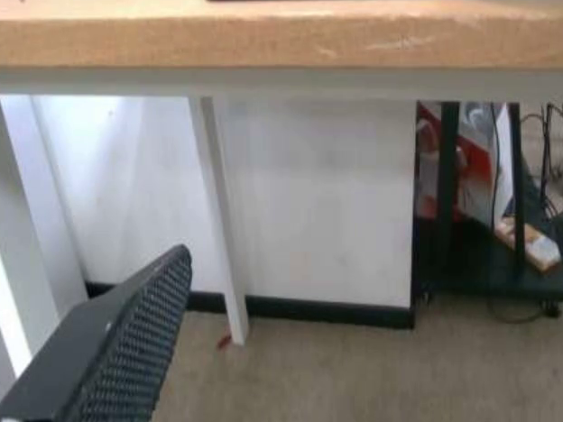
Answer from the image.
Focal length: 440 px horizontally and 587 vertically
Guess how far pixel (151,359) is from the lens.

10.4 centimeters

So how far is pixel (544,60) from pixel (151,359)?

20.4 centimeters

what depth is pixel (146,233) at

119.9 centimeters

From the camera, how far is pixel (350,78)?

25.1 centimeters

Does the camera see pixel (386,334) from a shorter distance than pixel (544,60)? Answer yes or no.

no

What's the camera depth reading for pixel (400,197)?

98.8 centimeters

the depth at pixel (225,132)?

102.5 centimeters

